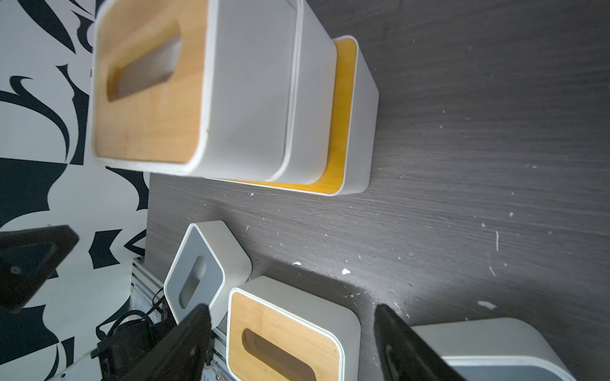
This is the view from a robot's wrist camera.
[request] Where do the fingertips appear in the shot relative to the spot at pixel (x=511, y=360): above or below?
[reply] Above
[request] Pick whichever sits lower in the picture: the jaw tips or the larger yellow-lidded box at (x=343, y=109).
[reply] The jaw tips
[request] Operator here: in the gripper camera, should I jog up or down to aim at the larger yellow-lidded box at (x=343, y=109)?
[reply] Up
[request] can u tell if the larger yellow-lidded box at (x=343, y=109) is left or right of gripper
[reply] Right
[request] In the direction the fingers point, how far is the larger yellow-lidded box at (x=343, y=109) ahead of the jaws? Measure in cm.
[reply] 13.1 cm
